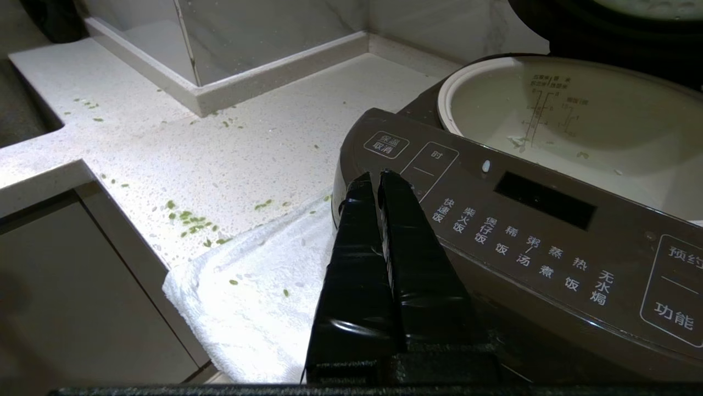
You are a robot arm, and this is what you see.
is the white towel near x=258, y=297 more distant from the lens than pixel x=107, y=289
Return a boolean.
False

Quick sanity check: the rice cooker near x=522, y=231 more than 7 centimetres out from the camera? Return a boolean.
True

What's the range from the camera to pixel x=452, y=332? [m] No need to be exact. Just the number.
0.07

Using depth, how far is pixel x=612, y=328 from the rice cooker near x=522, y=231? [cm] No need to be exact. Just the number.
5

